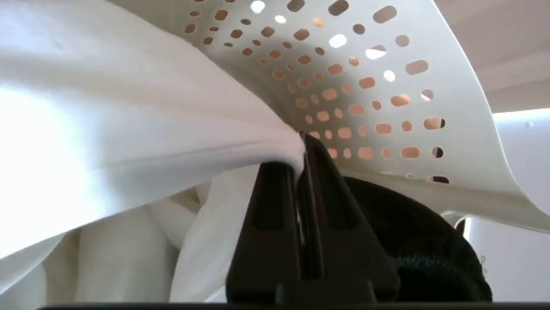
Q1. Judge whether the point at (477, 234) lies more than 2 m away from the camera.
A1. Nope.

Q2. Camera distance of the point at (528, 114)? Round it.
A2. 67 cm.

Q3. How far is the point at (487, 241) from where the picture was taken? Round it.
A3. 66 cm.

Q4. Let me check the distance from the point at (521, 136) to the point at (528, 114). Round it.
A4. 6 cm.

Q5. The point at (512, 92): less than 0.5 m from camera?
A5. Nope.

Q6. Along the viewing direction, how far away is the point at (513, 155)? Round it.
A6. 67 cm.

